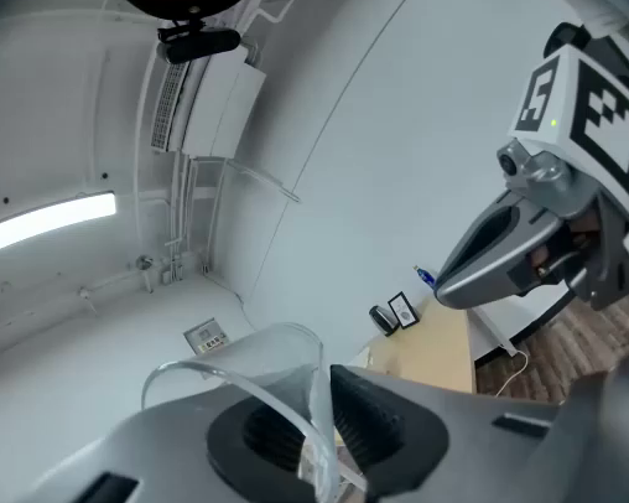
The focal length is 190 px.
Between the surface at (320, 119) and the surface at (245, 183), the nearer to the camera turns out to be the surface at (320, 119).
In terms of distance to the camera, between the surface at (297, 205) and the surface at (261, 233) the larger belongs to the surface at (261, 233).
Relative to the camera, the surface at (156, 337) sits at a depth of 5.3 ft.
When the surface at (410, 285) and the surface at (185, 197) are compared by distance to the camera, the closer is the surface at (410, 285).
As the crow flies, the surface at (261, 233) to the surface at (245, 183) is 1.8 ft.
The surface at (156, 337) and the surface at (297, 205) sit about 7.0 ft from each other.
The actual distance between the surface at (185, 197) and the surface at (320, 119) is close to 5.1 ft.
